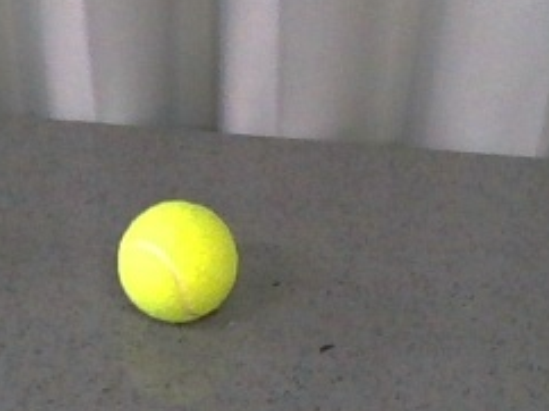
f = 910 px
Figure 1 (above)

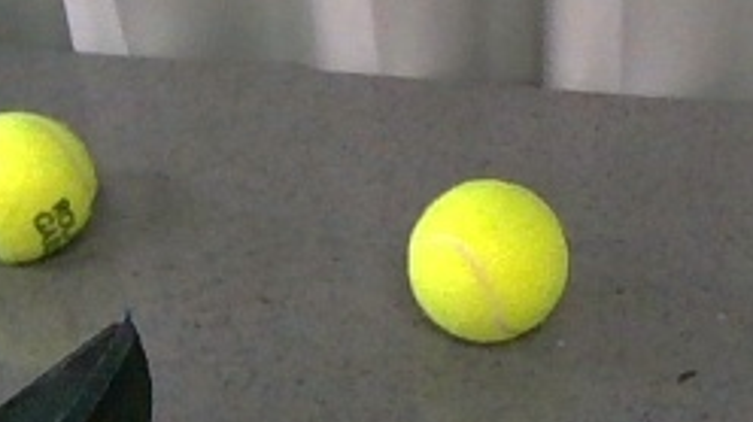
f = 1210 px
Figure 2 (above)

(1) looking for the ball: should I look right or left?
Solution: right
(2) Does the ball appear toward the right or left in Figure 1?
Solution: left
